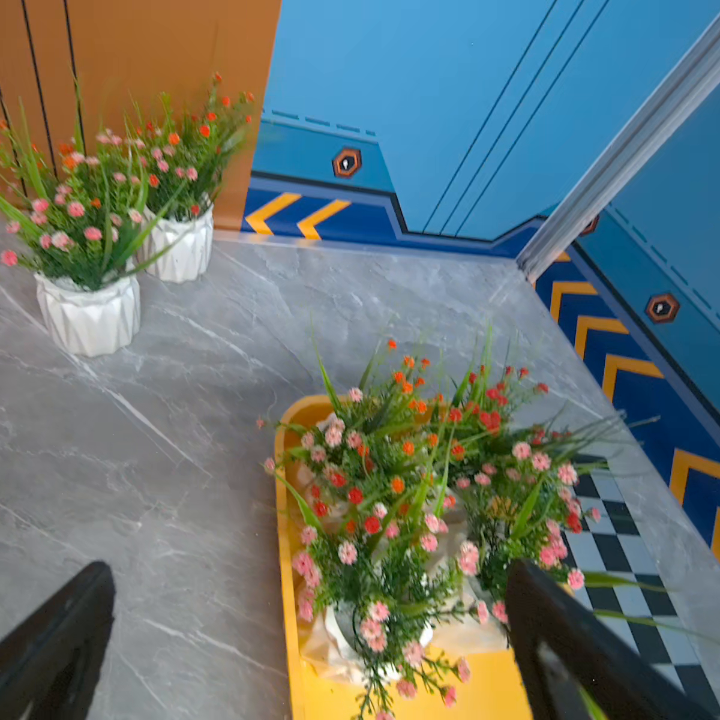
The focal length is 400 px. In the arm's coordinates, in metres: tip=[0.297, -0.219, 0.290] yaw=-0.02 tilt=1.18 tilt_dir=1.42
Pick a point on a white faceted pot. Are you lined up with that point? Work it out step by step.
White faceted pot: pixel (93, 321)
Going straight down, the gripper lands at: (192, 667)
Gap right in the picture ≈ -0.139 m
Gap up in the picture ≈ 0.237 m
Picture right, in the arm's axes = (cos(yaw), sin(yaw)) = (cos(-0.02), sin(-0.02)) = (1.000, -0.020)
Picture up, in the arm's axes = (-sin(yaw), cos(yaw)) = (0.020, 1.000)
Move = gap right · picture right + gap up · picture up = -0.139 · (1.000, -0.020) + 0.237 · (0.020, 1.000) = (-0.134, 0.240) m
New position = tip + move = (0.297, -0.219) + (-0.134, 0.240) = (0.163, 0.021) m
Distance to move = √((-0.134)² + 0.240²) = 0.275 m
Lined up (within 0.02 m)? 0.275 ≥ 0.02, so no
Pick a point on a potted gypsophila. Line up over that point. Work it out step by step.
Potted gypsophila: pixel (74, 211)
Going straight down, the gripper lands at: (192, 667)
Gap right in the picture ≈ -0.146 m
Gap up in the picture ≈ 0.239 m
Picture right, in the arm's axes = (cos(yaw), sin(yaw)) = (cos(-0.02), sin(-0.02)) = (1.000, -0.020)
Picture up, in the arm's axes = (-sin(yaw), cos(yaw)) = (0.020, 1.000)
Move = gap right · picture right + gap up · picture up = -0.146 · (1.000, -0.020) + 0.239 · (0.020, 1.000) = (-0.141, 0.242) m
New position = tip + move = (0.297, -0.219) + (-0.141, 0.242) = (0.156, 0.023) m
Distance to move = √((-0.141)² + 0.242²) = 0.280 m
Lined up before moving (within 0.02 m)? 0.280 ≥ 0.02, so no
